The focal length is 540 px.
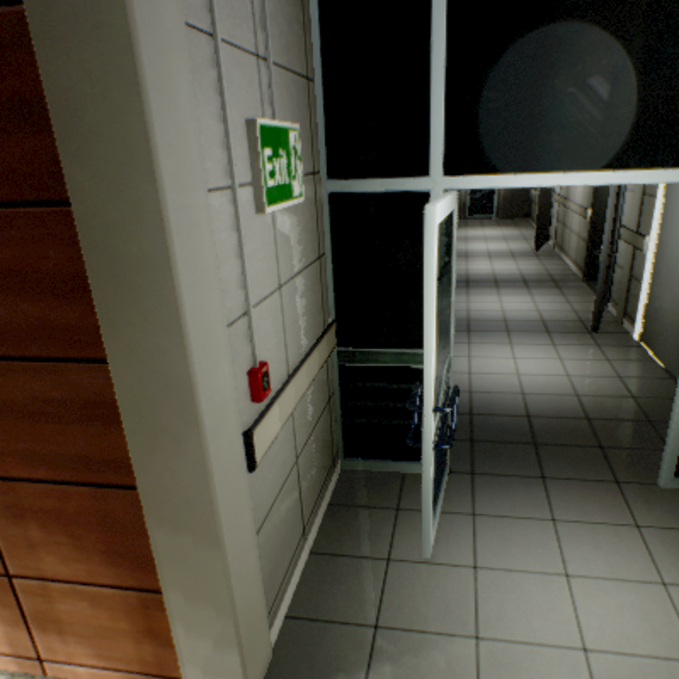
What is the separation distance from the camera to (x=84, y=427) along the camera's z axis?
6.44 ft

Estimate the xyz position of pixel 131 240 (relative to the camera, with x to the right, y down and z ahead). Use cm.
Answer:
(-61, -28, 166)

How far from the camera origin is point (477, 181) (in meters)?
3.27

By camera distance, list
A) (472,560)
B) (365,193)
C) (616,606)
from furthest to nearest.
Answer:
(365,193) > (472,560) > (616,606)

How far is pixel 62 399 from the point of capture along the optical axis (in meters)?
1.94

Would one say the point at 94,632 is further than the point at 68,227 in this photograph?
Yes

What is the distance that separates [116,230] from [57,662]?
6.84 feet

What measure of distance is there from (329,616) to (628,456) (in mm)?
2660

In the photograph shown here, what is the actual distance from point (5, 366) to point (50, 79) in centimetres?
96

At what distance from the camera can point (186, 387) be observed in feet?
5.85

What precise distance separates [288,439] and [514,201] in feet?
56.8

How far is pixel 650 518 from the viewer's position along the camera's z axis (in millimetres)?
3305

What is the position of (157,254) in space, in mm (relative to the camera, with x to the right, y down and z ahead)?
(-534, -242, 1656)

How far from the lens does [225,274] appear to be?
82.0 inches

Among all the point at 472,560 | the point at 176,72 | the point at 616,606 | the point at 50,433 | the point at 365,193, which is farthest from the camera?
the point at 365,193

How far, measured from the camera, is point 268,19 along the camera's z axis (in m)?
2.44

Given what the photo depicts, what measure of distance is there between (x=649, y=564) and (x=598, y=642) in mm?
722

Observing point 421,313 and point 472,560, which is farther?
point 421,313

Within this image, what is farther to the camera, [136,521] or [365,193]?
[365,193]

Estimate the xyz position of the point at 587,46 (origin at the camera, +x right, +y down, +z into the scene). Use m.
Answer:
(1.32, -1.53, 2.98)

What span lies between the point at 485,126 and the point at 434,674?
2892 mm

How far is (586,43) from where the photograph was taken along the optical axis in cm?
298

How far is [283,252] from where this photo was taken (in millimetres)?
2756
